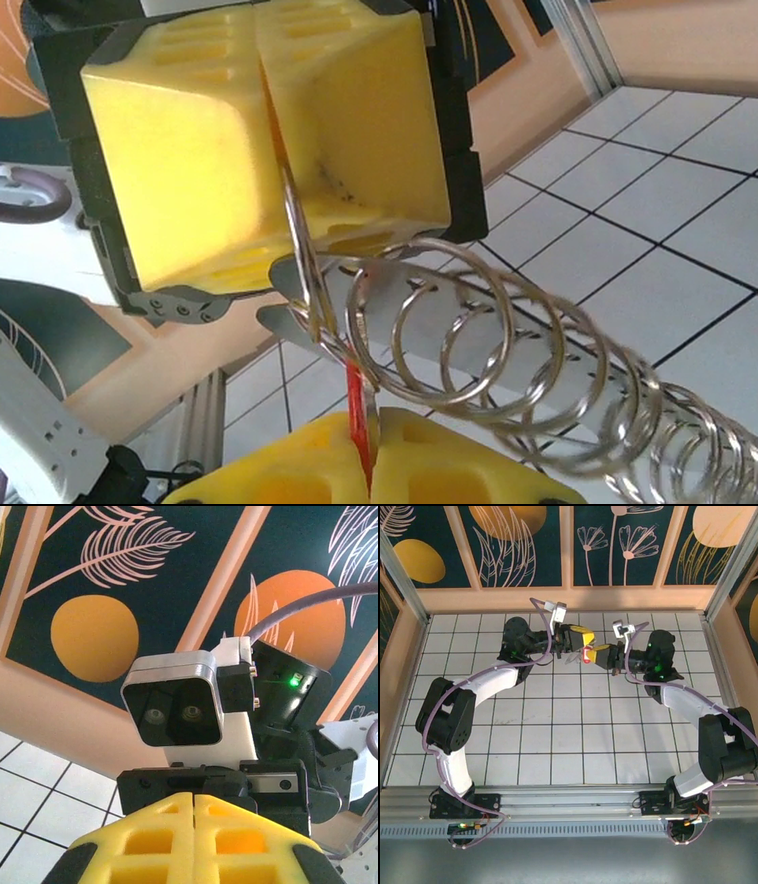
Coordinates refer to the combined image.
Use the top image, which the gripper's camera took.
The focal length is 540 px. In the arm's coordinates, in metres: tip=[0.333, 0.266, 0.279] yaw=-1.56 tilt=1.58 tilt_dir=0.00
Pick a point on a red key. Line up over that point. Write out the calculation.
Red key: at (359, 416)
Spot straight below the gripper: (370, 443)
Gap right in the picture: about 0.006 m (as if seen from straight overhead; perspective puts the point's pixel left of the landing spot)
Gap up in the picture: about -0.008 m (as if seen from straight overhead; perspective puts the point's pixel above the landing spot)
Picture right, in the arm's axes = (cos(yaw), sin(yaw)) = (cos(-1.56), sin(-1.56)) = (0.011, -1.000)
Picture up, in the arm's axes = (-sin(yaw), cos(yaw)) = (1.000, 0.011)
Move = gap right * picture right + gap up * picture up = 0.006 * (0.011, -1.000) + (-0.008) * (1.000, 0.011) = (-0.008, -0.006) m
Target = tip + move = (0.333, 0.266) + (-0.008, -0.006) = (0.325, 0.260) m
Distance to move = sqrt((-0.008)^2 + (-0.006)^2) = 0.010 m
Lined up before moving (within 0.02 m)? 0.010 < 0.02, so yes
